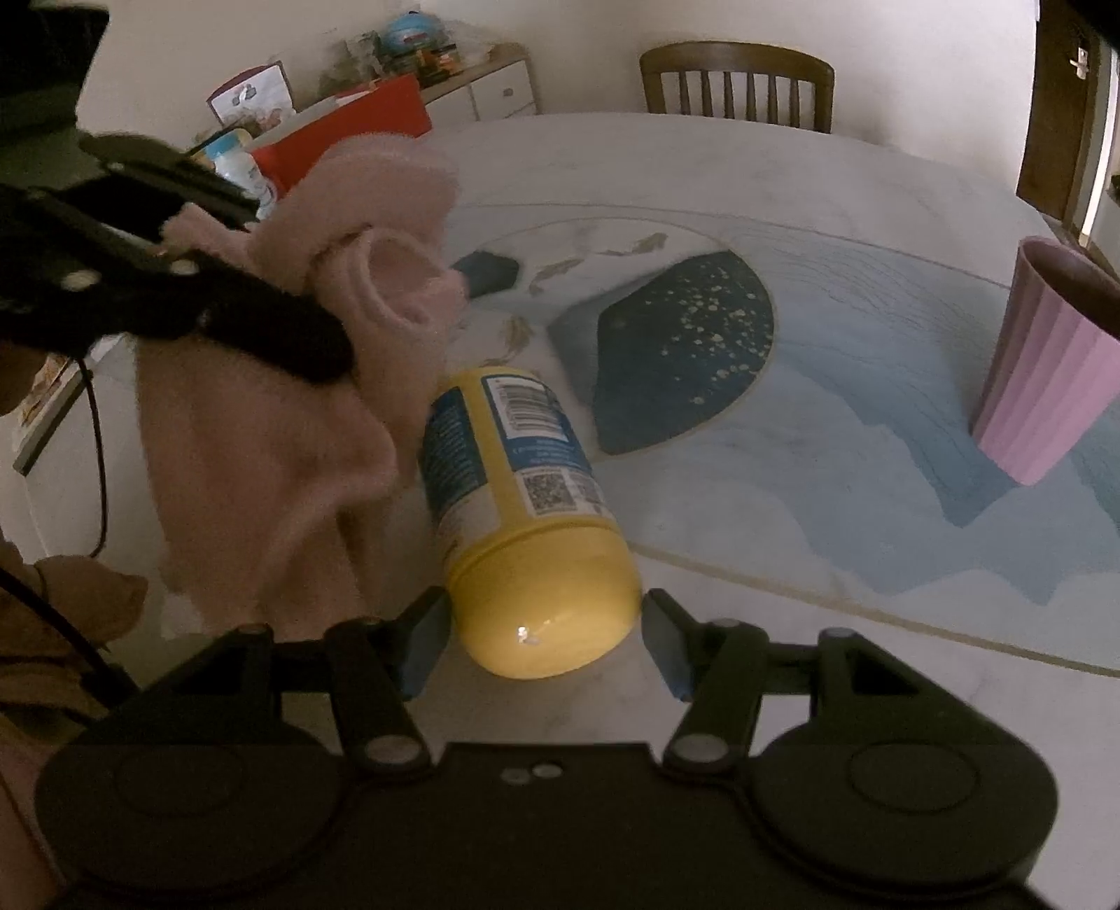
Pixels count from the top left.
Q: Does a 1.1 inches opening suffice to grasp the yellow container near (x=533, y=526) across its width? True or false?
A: False.
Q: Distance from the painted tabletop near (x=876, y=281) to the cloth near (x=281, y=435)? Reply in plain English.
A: approx 14.2 inches
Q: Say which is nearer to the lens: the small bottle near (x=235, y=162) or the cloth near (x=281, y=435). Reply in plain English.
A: Closer: the cloth
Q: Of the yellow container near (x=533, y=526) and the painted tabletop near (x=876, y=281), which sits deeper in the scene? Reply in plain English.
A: The painted tabletop, it's more distant.
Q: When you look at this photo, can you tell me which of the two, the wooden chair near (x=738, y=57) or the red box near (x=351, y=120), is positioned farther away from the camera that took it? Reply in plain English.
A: The wooden chair is farther.
